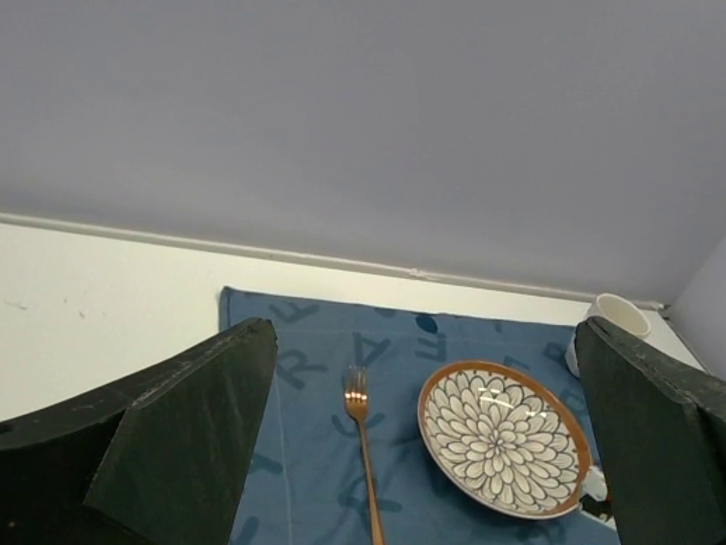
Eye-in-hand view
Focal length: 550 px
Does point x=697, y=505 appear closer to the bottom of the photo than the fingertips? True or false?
True
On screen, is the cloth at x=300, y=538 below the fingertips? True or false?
True
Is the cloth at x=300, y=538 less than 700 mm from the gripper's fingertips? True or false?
True
